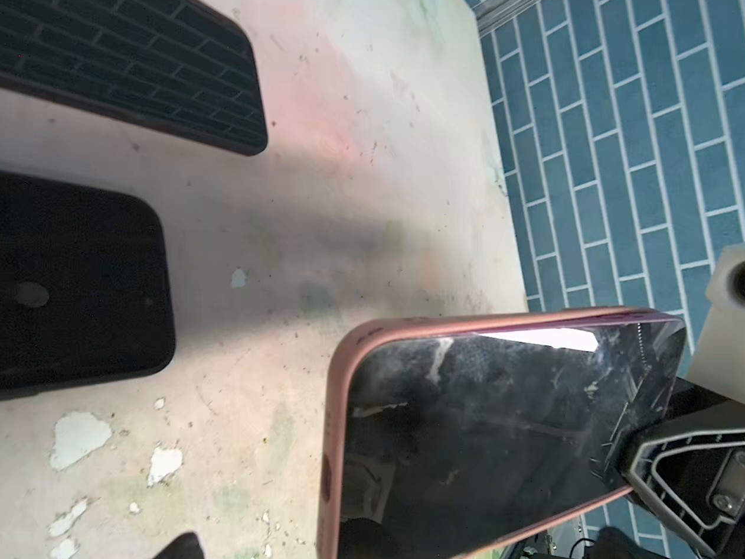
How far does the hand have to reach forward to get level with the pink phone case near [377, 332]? Looks like 1.1cm.
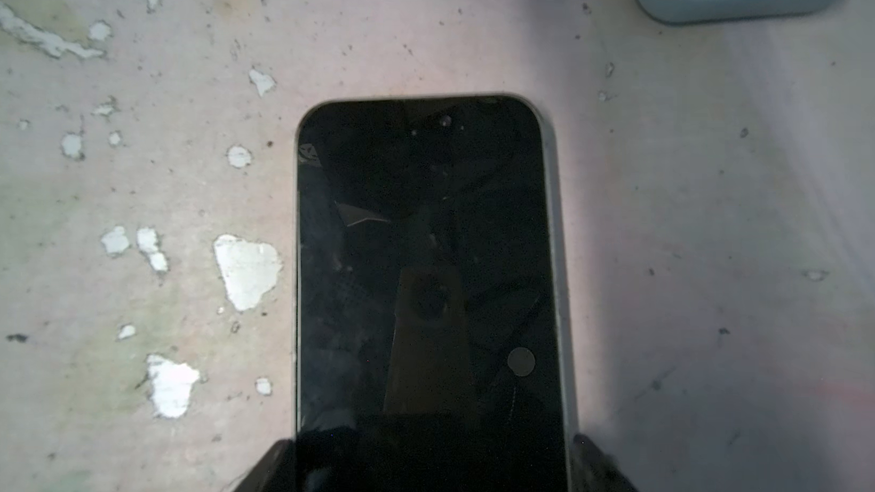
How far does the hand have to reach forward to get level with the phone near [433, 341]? Looks like 1.5cm.
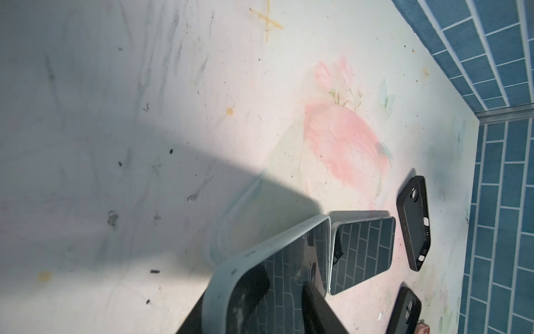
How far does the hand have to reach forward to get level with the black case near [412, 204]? Looks like 19.7cm.
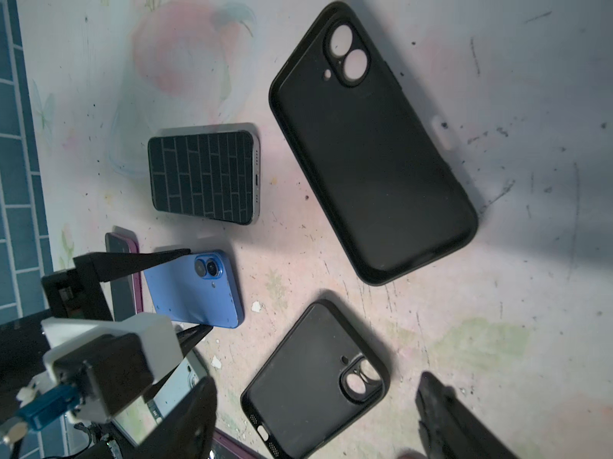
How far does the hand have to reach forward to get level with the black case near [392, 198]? Looks like 8.6cm.
